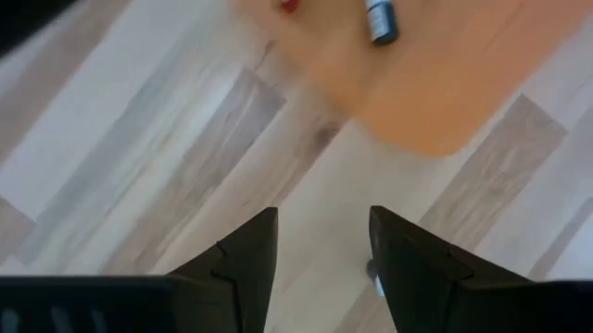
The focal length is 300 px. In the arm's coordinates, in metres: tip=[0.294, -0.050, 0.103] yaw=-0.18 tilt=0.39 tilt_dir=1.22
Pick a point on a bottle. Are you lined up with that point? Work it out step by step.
Bottle: pixel (380, 23)
Going straight down, the gripper lands at: (303, 200)
Offset right in the picture ≈ 0.050 m
Offset up in the picture ≈ 0.120 m
Picture right, in the arm's axes = (cos(yaw), sin(yaw)) = (cos(-0.18), sin(-0.18)) = (0.984, -0.179)
Picture up, in the arm's axes = (-sin(yaw), cos(yaw)) = (0.179, 0.984)
Move = offset right · picture right + offset up · picture up = 0.050 · (0.984, -0.179) + 0.120 · (0.179, 0.984) = (0.071, 0.109) m
Target = tip + move = (0.294, -0.050) + (0.071, 0.109) = (0.365, 0.059) m
Distance to move = √(0.071² + 0.109²) = 0.130 m
Lined up (within 0.02 m)? 0.130 ≥ 0.02, so no
